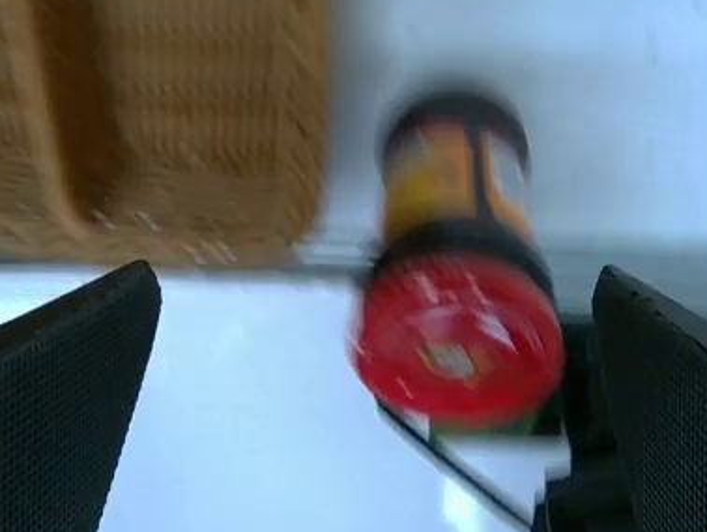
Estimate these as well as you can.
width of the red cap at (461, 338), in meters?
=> Looks like 0.059 meters.
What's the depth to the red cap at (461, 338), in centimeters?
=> Somewhere near 20.9 centimeters.
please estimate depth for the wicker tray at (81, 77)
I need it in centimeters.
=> Estimated at 29.4 centimeters.
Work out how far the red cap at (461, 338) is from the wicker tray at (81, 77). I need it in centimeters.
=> Roughly 19.1 centimeters in a straight line.
